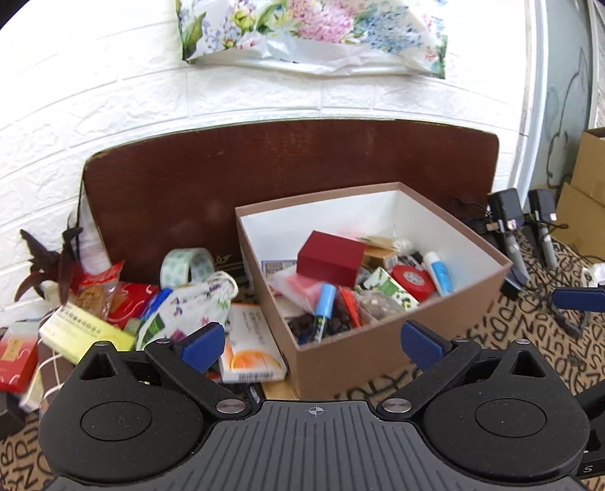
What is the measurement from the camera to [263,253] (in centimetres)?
45.6

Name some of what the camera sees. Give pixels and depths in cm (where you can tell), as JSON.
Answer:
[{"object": "red tape roll", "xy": [414, 281], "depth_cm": 41.2}, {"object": "orange-and-white carton", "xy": [250, 346], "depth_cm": 28.5}, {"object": "yellow carton", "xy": [85, 332], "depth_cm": 24.2}, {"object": "dark-leaved plant", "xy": [49, 268]}, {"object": "floral pouch", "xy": [193, 306], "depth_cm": 24.3}, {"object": "red box", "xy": [329, 259], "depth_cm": 36.5}]

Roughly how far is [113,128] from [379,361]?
1.488ft

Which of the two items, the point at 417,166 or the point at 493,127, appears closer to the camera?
the point at 417,166

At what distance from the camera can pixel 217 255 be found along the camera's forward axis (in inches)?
17.43

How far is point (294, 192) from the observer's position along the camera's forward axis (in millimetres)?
441

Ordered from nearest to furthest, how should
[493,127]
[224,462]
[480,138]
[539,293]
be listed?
[224,462] → [539,293] → [480,138] → [493,127]

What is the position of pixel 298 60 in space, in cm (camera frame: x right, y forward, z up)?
(-2.2, 33.7, 28.4)

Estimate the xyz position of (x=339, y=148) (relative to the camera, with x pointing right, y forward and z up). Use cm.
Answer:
(4.2, 43.0, 17.3)

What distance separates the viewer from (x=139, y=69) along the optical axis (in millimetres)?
264

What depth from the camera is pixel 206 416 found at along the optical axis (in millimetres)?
61

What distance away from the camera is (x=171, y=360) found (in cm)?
8.0

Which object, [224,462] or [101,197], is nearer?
[224,462]

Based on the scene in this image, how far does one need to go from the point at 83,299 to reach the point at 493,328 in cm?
61.7

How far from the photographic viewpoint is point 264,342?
0.299 metres

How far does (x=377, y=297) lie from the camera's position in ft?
1.182

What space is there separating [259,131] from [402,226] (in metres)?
0.315

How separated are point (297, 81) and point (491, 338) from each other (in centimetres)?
48.5
